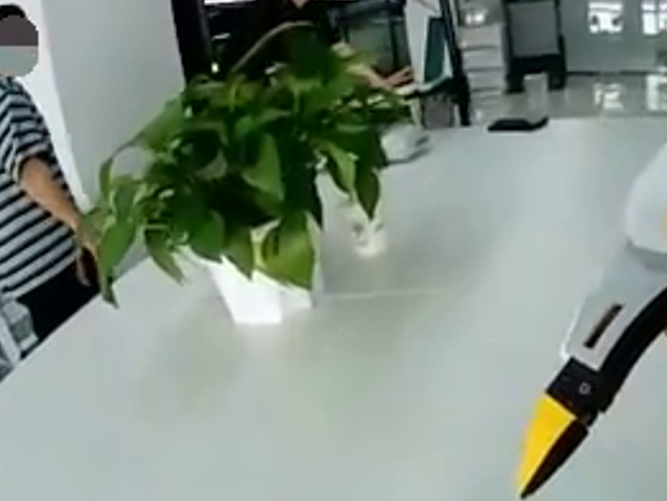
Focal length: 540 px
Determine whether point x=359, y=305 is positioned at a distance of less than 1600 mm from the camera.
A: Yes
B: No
A: Yes
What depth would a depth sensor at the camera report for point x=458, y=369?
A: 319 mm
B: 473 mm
B: 473 mm
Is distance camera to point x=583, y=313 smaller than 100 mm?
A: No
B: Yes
A: No
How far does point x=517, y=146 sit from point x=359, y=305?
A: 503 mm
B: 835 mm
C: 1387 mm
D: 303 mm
B: 835 mm
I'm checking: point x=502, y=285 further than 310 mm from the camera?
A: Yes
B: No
A: Yes
